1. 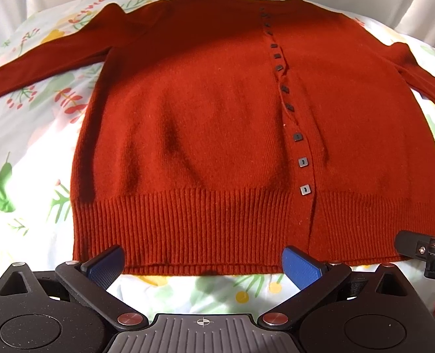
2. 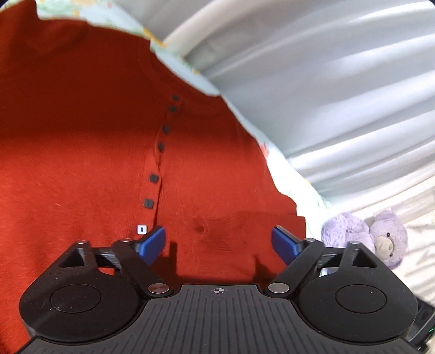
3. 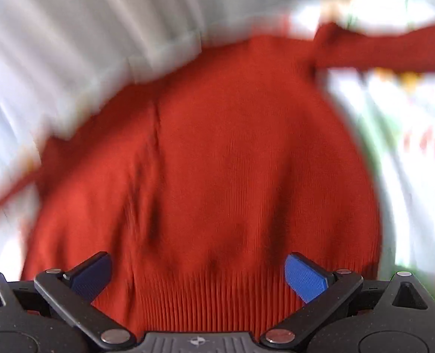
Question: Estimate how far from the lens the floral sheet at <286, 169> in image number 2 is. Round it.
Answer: 48 centimeters.

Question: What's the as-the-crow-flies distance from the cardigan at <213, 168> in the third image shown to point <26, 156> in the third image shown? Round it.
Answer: 58 centimeters.

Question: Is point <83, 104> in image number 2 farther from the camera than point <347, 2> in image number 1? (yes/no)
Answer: No.

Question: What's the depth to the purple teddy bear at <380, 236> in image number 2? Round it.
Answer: 48 centimeters.

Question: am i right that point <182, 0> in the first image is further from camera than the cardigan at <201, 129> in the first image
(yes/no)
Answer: Yes.

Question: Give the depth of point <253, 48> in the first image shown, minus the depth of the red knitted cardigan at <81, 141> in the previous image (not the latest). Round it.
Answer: 16 centimeters.

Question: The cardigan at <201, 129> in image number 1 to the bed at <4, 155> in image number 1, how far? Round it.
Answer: 27 centimeters.

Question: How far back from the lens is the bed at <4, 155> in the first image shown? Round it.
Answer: 23 centimeters.

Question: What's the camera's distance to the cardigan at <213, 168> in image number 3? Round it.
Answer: 28 centimeters.

